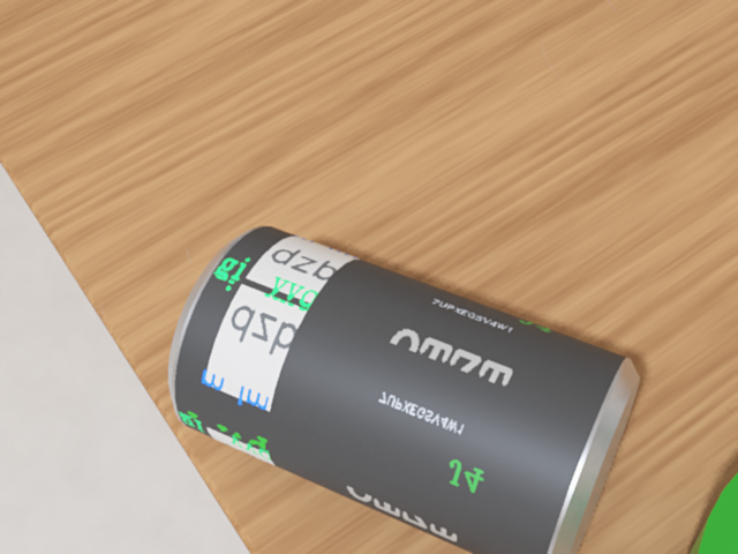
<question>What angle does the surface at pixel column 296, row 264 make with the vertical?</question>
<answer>68°</answer>
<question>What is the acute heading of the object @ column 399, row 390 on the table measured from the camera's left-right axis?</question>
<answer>26°</answer>
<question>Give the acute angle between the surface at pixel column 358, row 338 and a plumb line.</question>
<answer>84°</answer>
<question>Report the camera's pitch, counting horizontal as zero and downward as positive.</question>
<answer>57°</answer>
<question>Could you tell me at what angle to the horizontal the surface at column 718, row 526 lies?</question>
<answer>0°</answer>
